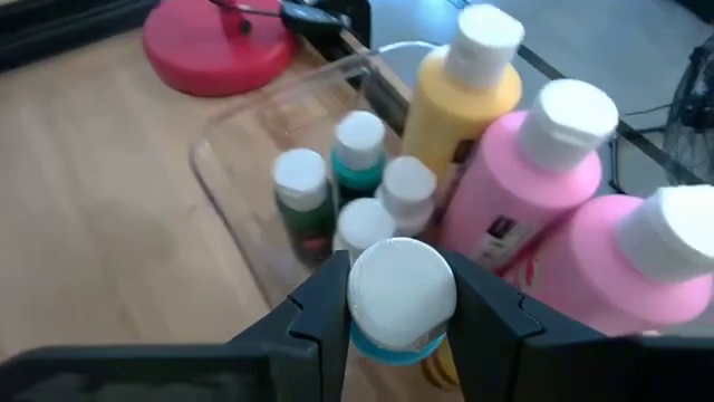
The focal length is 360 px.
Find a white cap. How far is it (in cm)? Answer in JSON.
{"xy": [571, 118], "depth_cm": 12.1}
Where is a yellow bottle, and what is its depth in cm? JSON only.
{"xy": [470, 89], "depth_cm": 15.8}
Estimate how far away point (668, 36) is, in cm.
181.7
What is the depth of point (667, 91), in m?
1.622
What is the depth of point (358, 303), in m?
0.088
